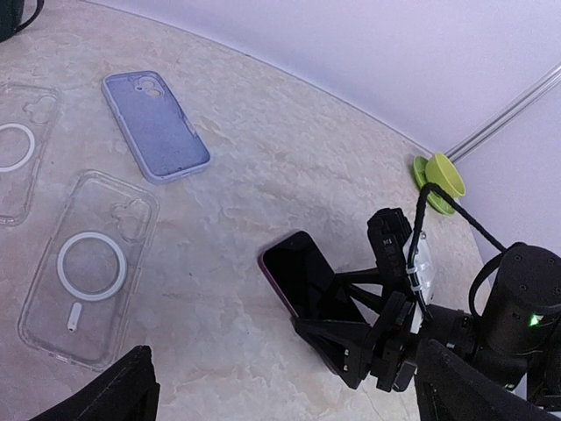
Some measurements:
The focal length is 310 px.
Tell me how far it is between the spot at (368, 13) and the spot at (243, 383).
a: 95.4 cm b: 57.0 cm

b: 57.0 cm

i need the depth for the spot at (368, 13)
a: 45.6 cm b: 21.6 cm

a: 45.6 cm

What depth does the camera see the spot at (448, 319) at?
a: 99.7 cm b: 21.5 cm c: 46.3 cm

b: 21.5 cm

